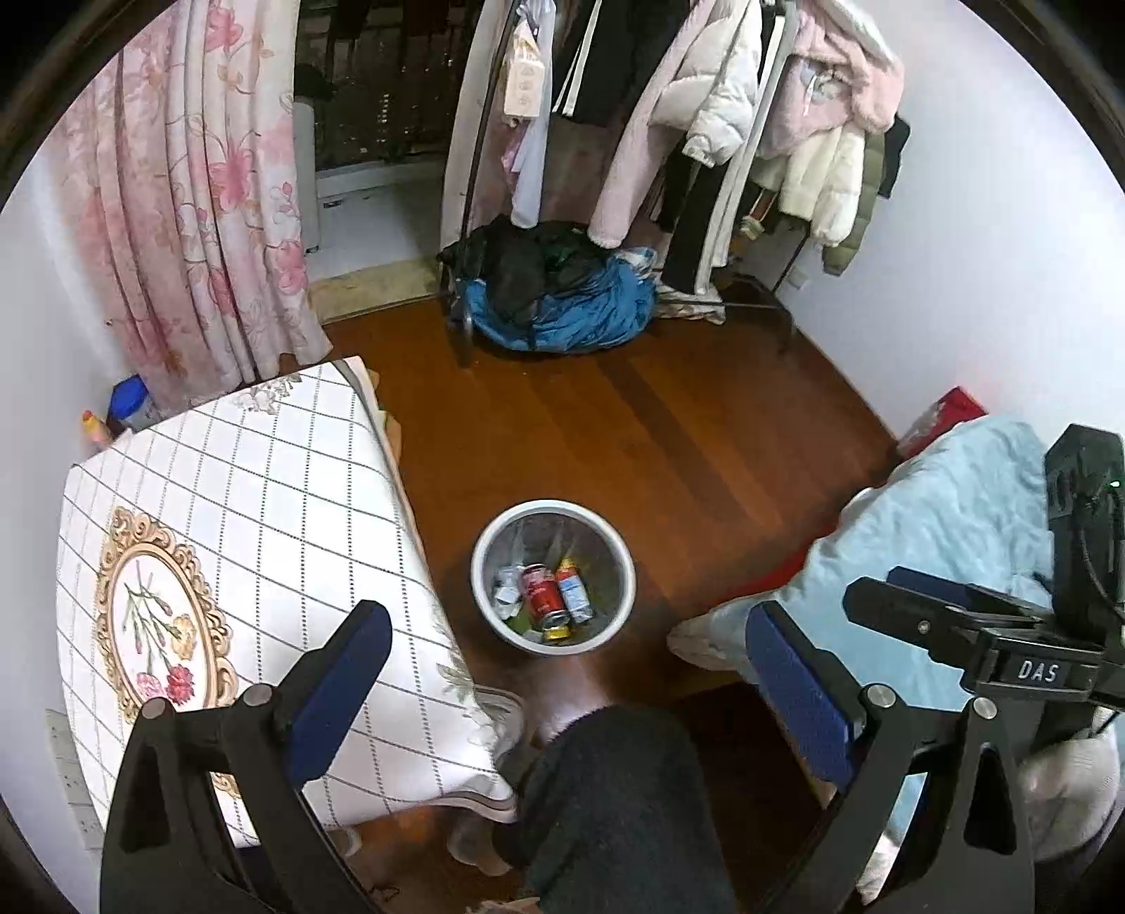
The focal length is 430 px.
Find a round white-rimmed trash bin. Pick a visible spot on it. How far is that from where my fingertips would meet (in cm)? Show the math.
Where the fingertips would meet: at (563, 588), depth: about 13.1 cm
Round white-rimmed trash bin: at (603, 560), depth: about 71.1 cm
Ahead = object depth - fingertip depth = 71.1 - 13.1 = 58.0 cm
Right of the fingertips: about 6.6 cm
Down from the fingertips: about 10.5 cm
Straight-line distance = sqrt(ahead^2 + right^2 + down^2) = sqrt(58.0^2 + 6.6^2 + 10.5^2) = 59.3 cm
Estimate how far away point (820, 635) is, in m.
0.392
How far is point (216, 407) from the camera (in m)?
0.461
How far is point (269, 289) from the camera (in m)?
0.849
